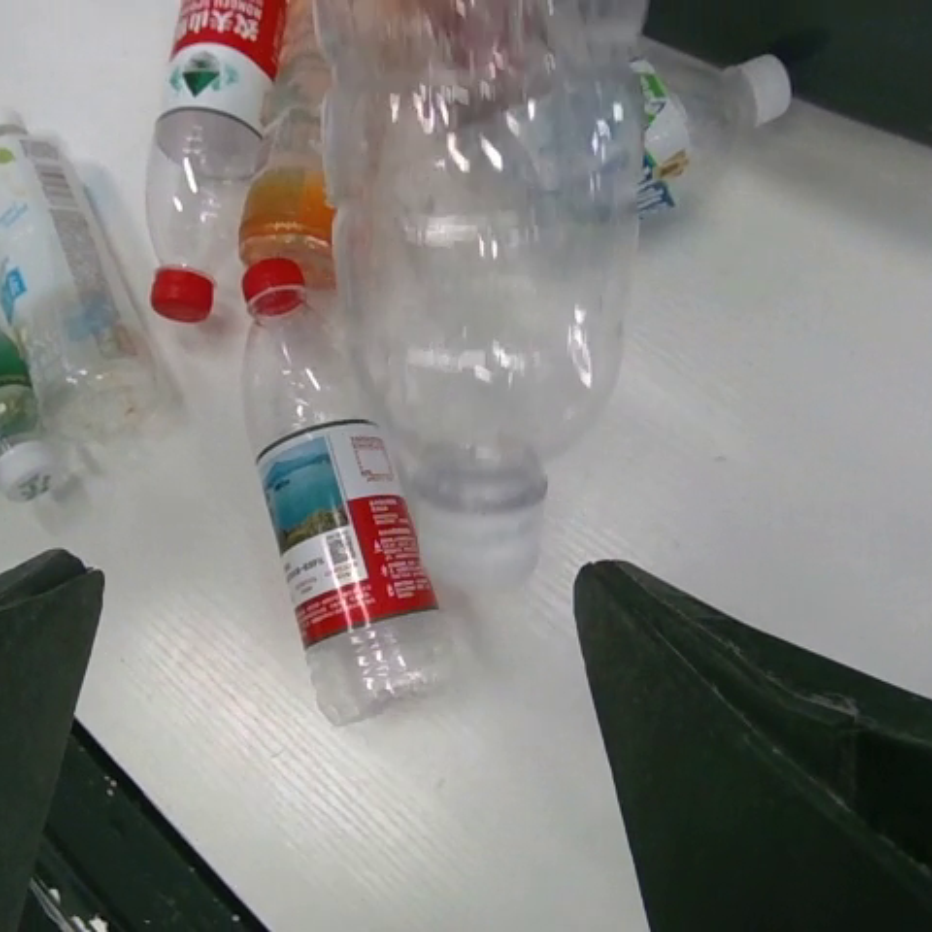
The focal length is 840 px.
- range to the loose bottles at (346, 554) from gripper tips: 20.9 cm
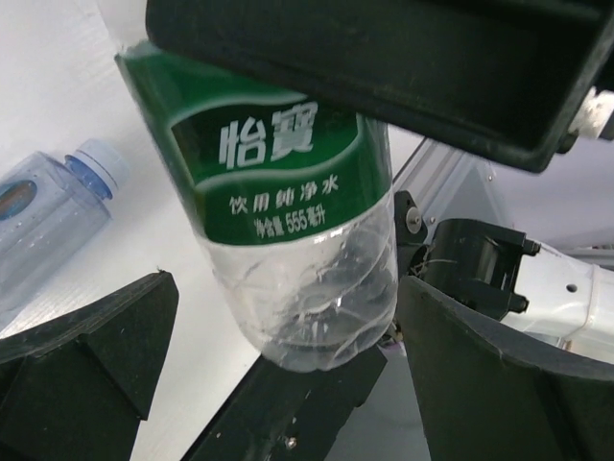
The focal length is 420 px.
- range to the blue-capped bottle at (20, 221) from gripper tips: 18.4 cm
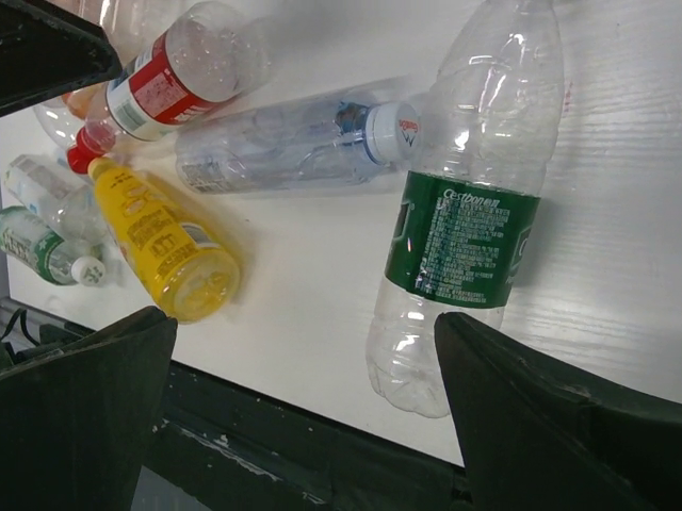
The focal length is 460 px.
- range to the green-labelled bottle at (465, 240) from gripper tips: 9.2 cm
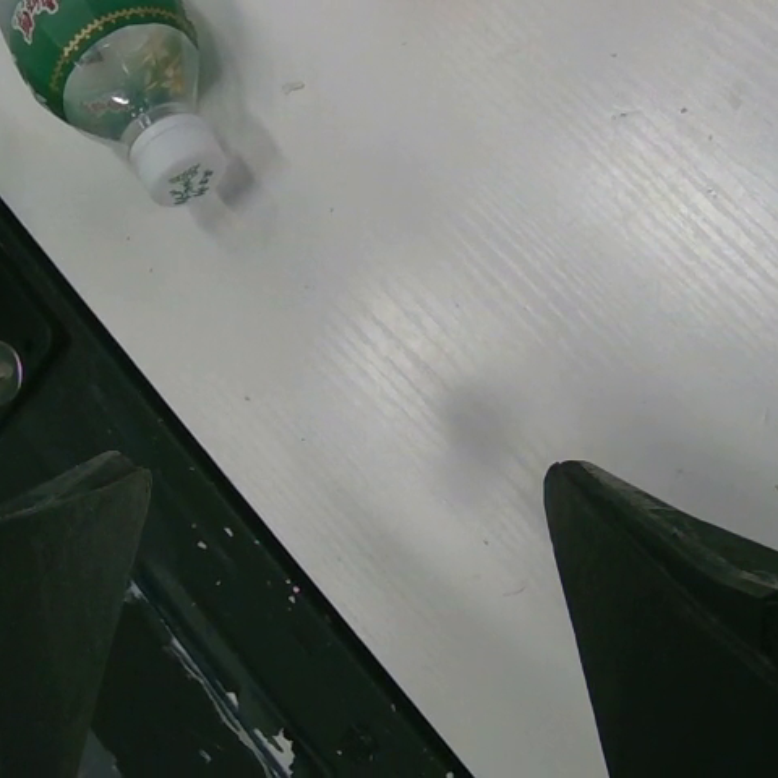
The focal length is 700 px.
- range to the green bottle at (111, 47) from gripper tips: 17.4 cm
